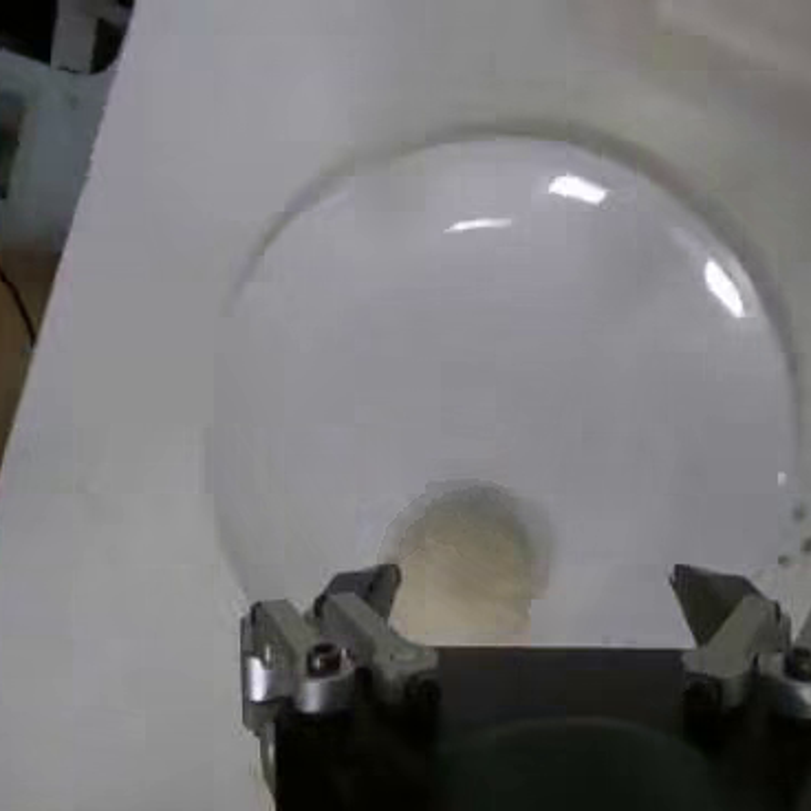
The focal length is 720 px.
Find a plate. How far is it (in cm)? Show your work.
Pixel: (518, 351)
Edge pixels: (217, 387), (792, 393)
Size in pixels = sqrt((792 - 217)^2 + (393 - 387)^2) = 575 px
True size: about 30.5 cm
Distance from the camera = focal length * true size / size in pixels = 720 * 30.5 / 575 = 38.2 cm
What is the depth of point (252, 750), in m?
0.391
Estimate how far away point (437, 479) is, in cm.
39.1
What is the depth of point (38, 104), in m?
0.832
